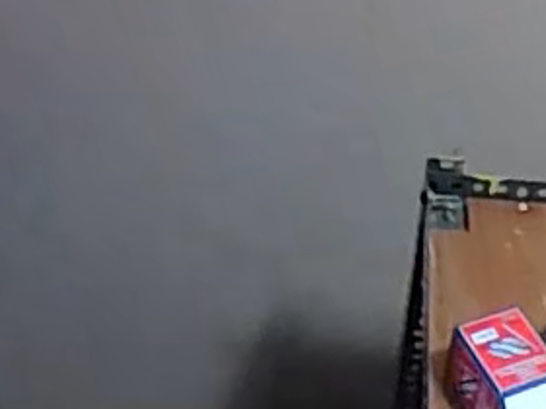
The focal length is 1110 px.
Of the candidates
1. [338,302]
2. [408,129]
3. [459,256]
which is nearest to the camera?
[459,256]

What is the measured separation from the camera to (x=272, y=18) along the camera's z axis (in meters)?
1.15

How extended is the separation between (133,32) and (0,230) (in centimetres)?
34.6

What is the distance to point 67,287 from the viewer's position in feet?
4.68

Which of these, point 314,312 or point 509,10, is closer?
point 509,10

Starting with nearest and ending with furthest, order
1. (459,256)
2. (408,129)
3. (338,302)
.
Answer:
(459,256) < (408,129) < (338,302)

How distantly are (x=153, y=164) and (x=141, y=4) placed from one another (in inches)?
9.02

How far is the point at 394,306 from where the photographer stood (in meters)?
1.35

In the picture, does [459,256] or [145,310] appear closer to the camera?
[459,256]

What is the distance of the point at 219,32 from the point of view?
1.16 m

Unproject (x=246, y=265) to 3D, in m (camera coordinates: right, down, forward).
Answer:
(-0.032, 0.075, 1.363)

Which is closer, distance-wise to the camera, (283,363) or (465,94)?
(465,94)

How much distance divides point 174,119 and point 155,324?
1.006 feet

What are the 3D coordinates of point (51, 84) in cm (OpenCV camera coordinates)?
(-23.5, -12.7, 124.2)

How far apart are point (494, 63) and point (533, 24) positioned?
0.213 ft

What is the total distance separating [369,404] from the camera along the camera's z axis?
143.9cm

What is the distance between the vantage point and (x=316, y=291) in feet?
4.47

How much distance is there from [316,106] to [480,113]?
18.2 cm

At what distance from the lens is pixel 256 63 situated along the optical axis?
1192mm

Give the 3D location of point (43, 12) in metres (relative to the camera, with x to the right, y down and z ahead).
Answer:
(-0.229, -0.193, 1.177)

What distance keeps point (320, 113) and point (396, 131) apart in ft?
0.28

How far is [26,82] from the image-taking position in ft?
4.09

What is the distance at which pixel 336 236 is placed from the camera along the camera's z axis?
132.2cm
